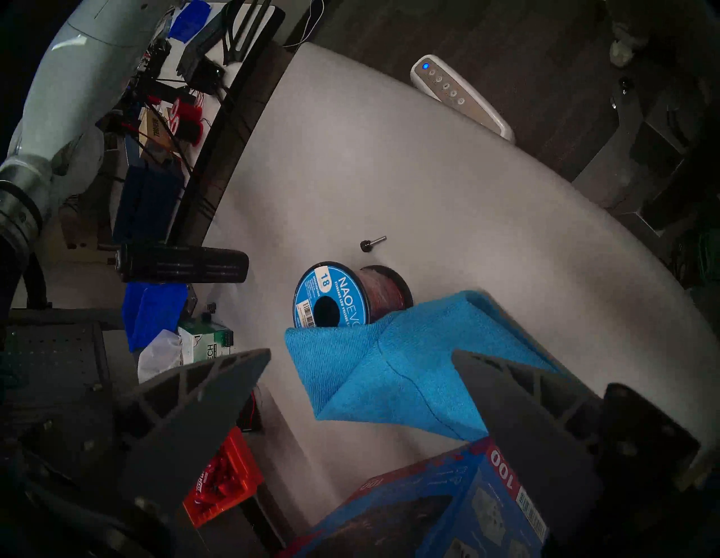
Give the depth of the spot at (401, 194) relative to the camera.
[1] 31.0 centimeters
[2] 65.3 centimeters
1
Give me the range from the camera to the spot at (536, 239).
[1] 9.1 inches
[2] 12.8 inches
1
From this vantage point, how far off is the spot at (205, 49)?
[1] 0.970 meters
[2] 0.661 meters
2
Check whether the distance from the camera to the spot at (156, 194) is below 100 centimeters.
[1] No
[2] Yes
2
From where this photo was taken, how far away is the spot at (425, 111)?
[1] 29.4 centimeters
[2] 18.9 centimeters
1
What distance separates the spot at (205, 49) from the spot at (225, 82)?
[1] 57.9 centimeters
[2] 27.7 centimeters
2
